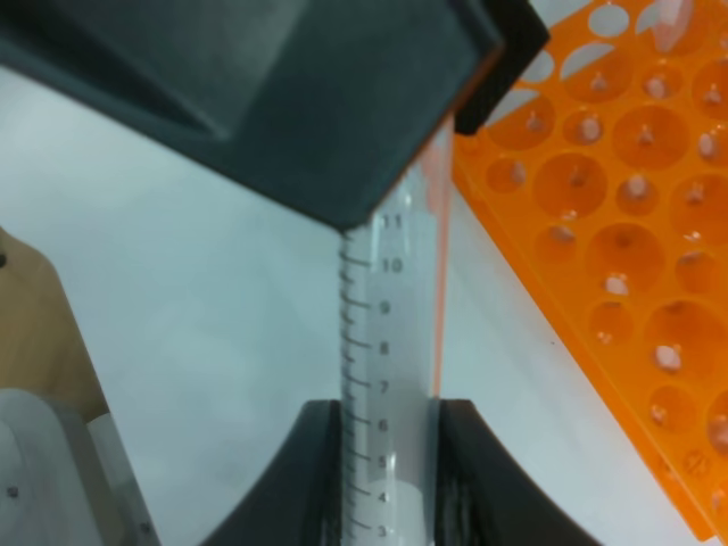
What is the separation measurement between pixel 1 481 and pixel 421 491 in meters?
0.455

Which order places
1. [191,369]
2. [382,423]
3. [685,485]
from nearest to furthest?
[382,423] → [685,485] → [191,369]

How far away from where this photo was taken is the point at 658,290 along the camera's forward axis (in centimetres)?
25.1

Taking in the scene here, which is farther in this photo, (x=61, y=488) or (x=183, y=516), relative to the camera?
(x=61, y=488)

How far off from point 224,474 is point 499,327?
0.131m

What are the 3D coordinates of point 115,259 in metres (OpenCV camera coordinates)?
(-0.115, -0.006, 0.320)

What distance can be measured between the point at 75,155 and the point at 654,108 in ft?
0.849

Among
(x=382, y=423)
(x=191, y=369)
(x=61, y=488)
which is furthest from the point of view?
(x=61, y=488)

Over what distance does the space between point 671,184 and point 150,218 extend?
8.68 inches

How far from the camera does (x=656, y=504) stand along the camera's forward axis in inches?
10.73

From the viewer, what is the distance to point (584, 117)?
266mm

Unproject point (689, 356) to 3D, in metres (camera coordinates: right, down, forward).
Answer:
(0.115, 0.030, 0.249)

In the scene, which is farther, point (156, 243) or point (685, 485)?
point (156, 243)

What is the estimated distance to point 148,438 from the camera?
298mm

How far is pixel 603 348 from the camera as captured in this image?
0.252 m

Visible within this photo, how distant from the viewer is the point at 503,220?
0.260 m

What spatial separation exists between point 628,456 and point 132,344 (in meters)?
0.214

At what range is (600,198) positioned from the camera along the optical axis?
0.259m

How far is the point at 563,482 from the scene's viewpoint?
0.282 m

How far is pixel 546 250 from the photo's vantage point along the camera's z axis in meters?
0.257

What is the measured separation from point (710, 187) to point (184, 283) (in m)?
0.216

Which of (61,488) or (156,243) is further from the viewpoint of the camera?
(61,488)

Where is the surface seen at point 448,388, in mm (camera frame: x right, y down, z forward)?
(35, 49, 297)
